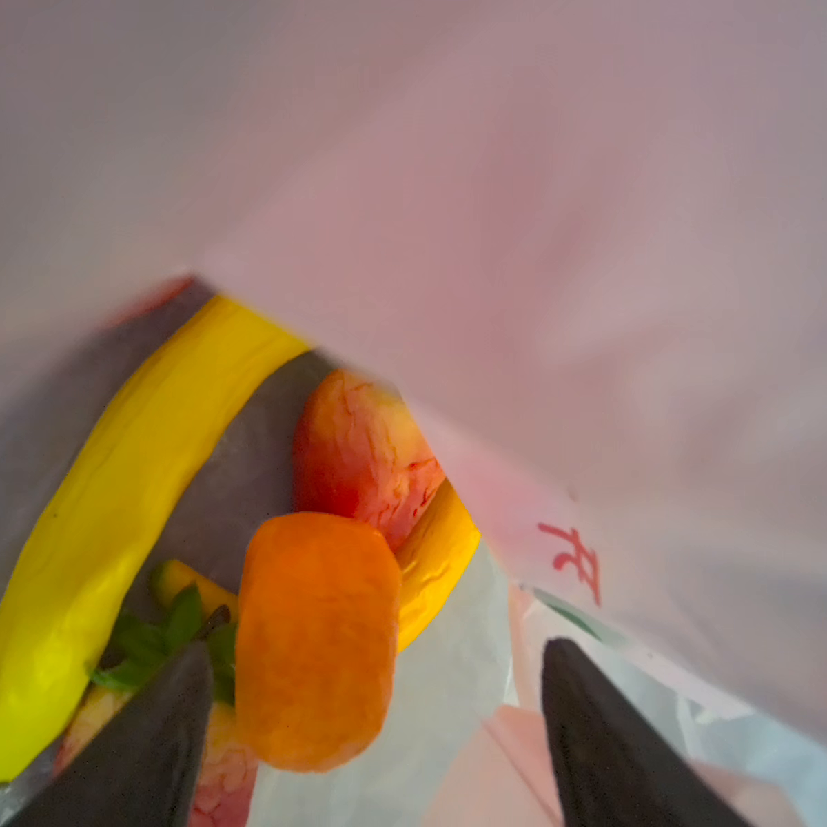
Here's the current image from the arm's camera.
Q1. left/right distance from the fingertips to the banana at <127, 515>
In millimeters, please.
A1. left 60mm

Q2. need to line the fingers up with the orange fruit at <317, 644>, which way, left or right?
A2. left

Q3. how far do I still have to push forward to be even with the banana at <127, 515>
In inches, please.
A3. 1.2in

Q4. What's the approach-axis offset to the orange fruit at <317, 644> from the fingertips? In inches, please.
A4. 0.5in

